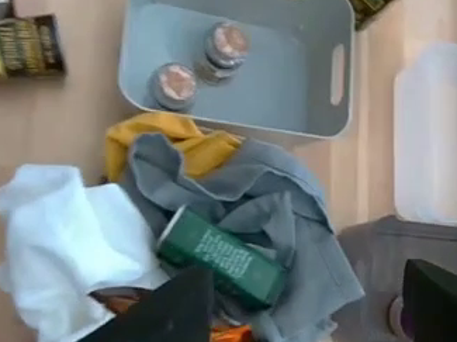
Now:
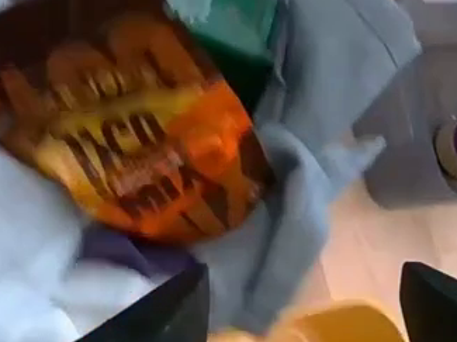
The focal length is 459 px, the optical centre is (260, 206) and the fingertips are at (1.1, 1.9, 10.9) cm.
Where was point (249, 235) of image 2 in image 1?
out of view
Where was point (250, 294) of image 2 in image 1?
out of view
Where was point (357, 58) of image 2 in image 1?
[324, 294]
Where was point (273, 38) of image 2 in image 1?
[275, 285]
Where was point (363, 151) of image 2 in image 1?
[322, 330]
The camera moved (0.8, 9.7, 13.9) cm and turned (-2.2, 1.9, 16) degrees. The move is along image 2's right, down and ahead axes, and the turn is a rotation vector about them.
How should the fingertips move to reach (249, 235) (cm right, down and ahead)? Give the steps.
Same point in image 1: out of view, so can't triangulate
Estimated depth: about 18.4 cm
Right of the camera = (x - centre x) * depth / focal length = (249 - 260) * 18.4 / 459 = -0.4 cm
Down from the camera = (y - centre y) * depth / focal length = (235 - 206) * 18.4 / 459 = 1.2 cm
From the fingertips = (right, down, depth) - fingertips = (-0.4, 1.2, 18.4) - (1.1, 1.9, 10.9) = (-1.5, -0.7, 7.5) cm
Would the fingertips close on that exact spot? no
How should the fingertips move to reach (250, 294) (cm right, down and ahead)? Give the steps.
Same point in image 1: out of view, so can't triangulate
Estimated depth: about 17.8 cm
Right of the camera = (x - centre x) * depth / focal length = (250 - 260) * 17.8 / 459 = -0.4 cm
Down from the camera = (y - centre y) * depth / focal length = (294 - 206) * 17.8 / 459 = 3.4 cm
From the fingertips = (right, down, depth) - fingertips = (-0.4, 3.4, 17.8) - (1.1, 1.9, 10.9) = (-1.5, 1.5, 6.9) cm
Would the fingertips close on that exact spot? no
